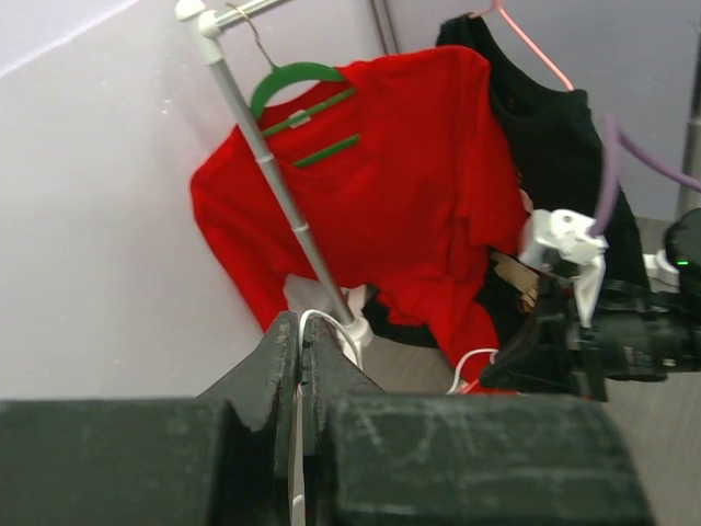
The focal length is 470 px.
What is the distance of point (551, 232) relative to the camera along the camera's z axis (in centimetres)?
33.3

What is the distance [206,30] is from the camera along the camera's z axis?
47.0 centimetres

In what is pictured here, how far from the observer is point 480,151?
1.990 feet

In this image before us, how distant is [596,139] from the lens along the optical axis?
46.9 cm

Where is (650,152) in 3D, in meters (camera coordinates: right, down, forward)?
(0.461, -0.170, 0.775)

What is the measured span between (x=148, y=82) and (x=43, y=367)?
376 mm

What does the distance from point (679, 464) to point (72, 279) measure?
72.7cm

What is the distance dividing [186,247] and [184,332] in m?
0.13

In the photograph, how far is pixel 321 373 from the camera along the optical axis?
95 millimetres

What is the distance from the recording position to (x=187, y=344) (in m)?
0.70

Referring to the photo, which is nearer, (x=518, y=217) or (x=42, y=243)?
(x=42, y=243)

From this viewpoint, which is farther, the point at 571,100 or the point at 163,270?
the point at 163,270

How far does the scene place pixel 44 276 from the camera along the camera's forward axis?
0.52 meters

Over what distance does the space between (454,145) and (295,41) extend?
0.32 m

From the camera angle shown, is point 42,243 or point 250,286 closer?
point 42,243

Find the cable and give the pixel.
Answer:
(306,315)

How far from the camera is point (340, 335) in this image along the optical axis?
814 mm

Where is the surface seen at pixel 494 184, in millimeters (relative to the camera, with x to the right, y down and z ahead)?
(184, -101, 633)
